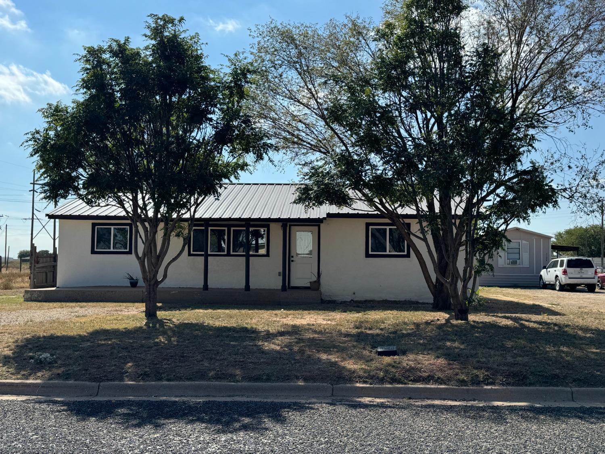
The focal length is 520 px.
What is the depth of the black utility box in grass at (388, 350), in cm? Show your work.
Edges: (376, 351), (397, 350)
True size ≈ 30.8 cm
Apparent size = √((397 − 376)² + (351 − 350)²) = 21 px
Depth = focal length × true size ÷ apparent size = 520 × 30.8 ÷ 21 = 762.7 cm
